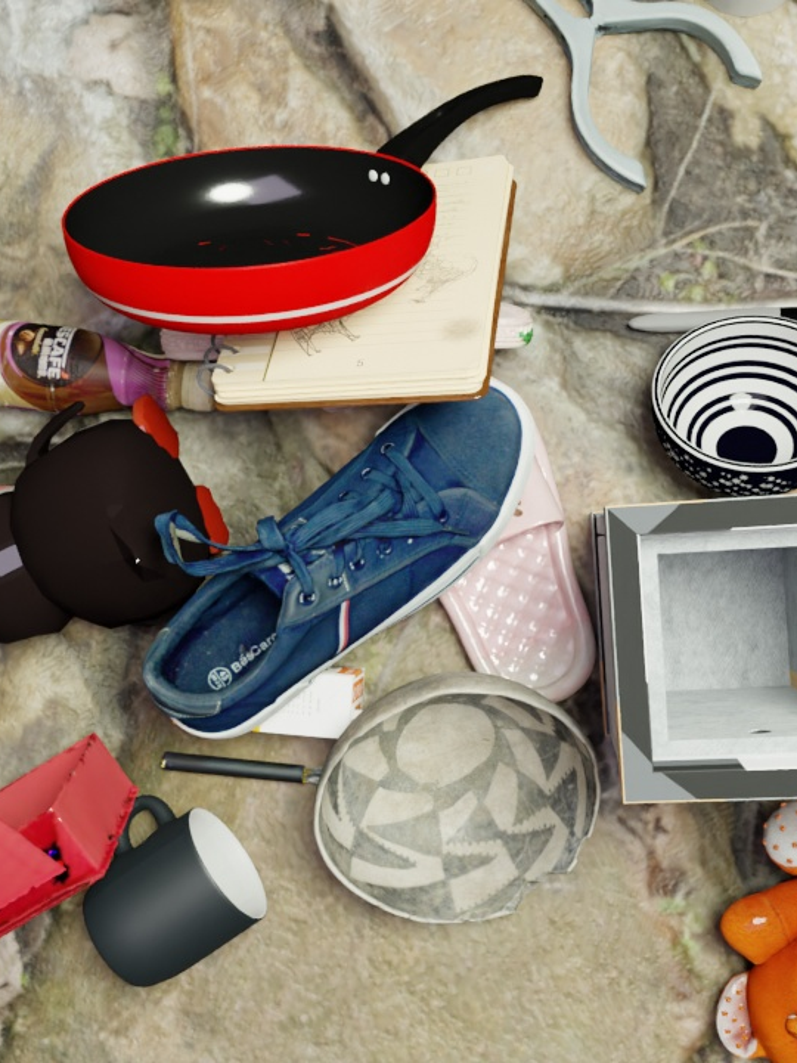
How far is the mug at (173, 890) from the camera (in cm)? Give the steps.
Edge pixels: (88, 935), (234, 835)
Physical size parallel to the image plane ≈ 11.8 cm
Size in pixels = √((234 - 88)² + (935 - 835)²) = 177 px
Focal length ≈ 1350 px
Depth = focal length × physical size / size in pixels = 1350 × 11.8 / 177 = 90.0 cm
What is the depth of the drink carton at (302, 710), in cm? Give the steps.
Edge pixels: (278, 735), (360, 669)
Physical size parallel to the image plane ≈ 7.0 cm
Size in pixels = √((360 - 278)² + (735 - 669)²) = 105 px
Depth = focal length × physical size / size in pixels = 1350 × 7.0 / 105 = 90.0 cm
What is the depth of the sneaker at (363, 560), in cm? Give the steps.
Edge pixels: (148, 649), (523, 486)
Physical size parallel to the image plane ≈ 24.4 cm
Size in pixels = √((523 - 148)² + (649 - 486)²) = 409 px
Depth = focal length × physical size / size in pixels = 1350 × 24.4 / 409 = 80.5 cm
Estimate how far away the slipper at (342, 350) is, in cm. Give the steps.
Edge pixels: (165, 355), (499, 329)
Physical size parallel to the image plane ≈ 21.4 cm
Size in pixels = √((499 - 165)² + (355 - 329)²) = 335 px
Depth = focal length × physical size / size in pixels = 1350 × 21.4 / 335 = 86.2 cm
